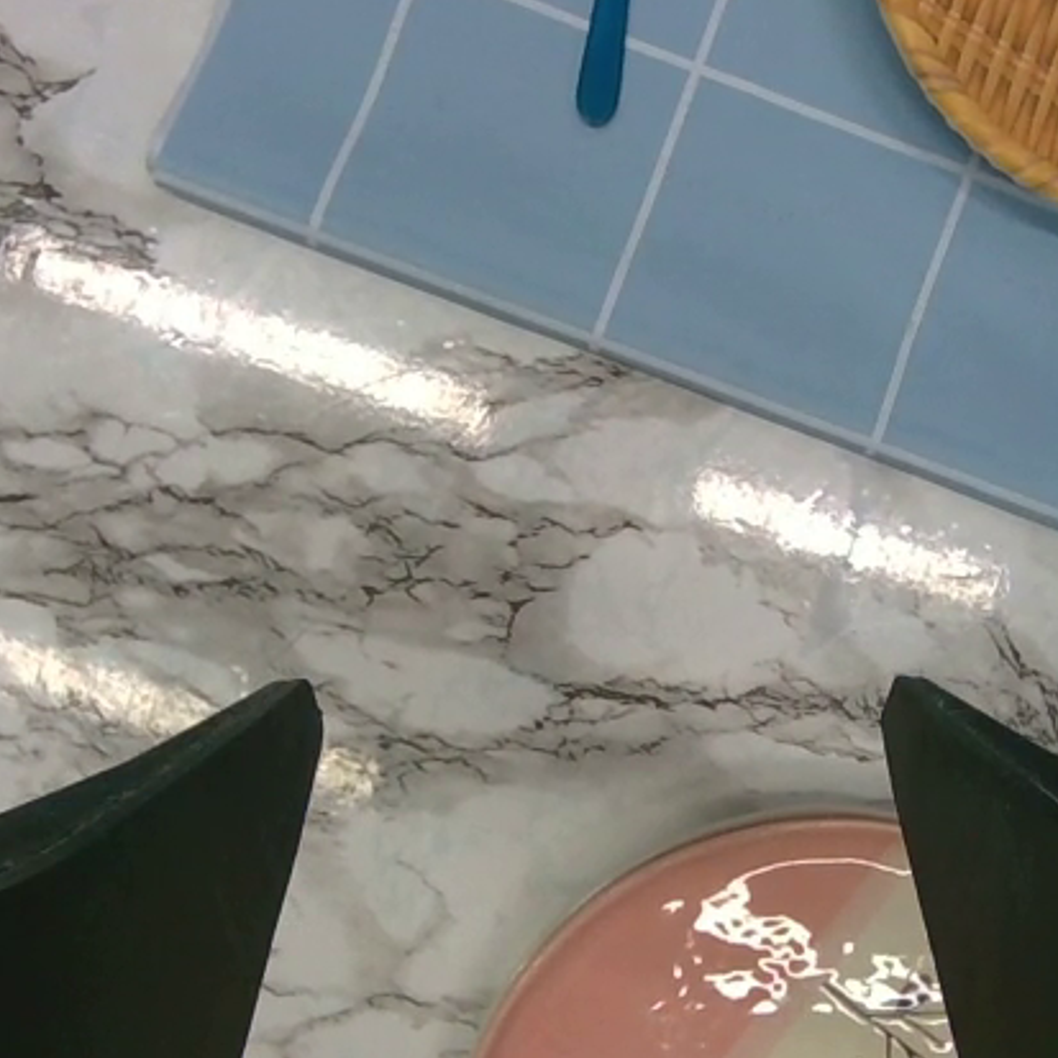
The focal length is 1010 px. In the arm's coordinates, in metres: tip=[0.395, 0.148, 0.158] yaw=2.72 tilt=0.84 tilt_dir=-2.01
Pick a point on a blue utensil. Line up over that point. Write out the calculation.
Blue utensil: at (610, 14)
Spot straight below the gripper: (604, 627)
Gap right in the picture ≈ 0.003 m
Gap up in the picture ≈ 0.171 m
Picture right, in the arm's axes = (cos(yaw), sin(yaw)) = (cos(2.72), sin(2.72)) = (-0.912, 0.409)
Picture up, in the arm's axes = (-sin(yaw), cos(yaw)) = (-0.409, -0.912)
Move = gap right × picture right + gap up × picture up = 0.003 × (-0.912, 0.409) + 0.171 × (-0.409, -0.912) = (-0.073, -0.155) m
Goal = tip + move = (0.395, 0.148) + (-0.073, -0.155) = (0.322, -0.007) m
Length of the move = √((-0.073)² + (-0.155)²) = 0.171 m
Already lined up (within 0.02 m)? 0.171 ≥ 0.02, so no
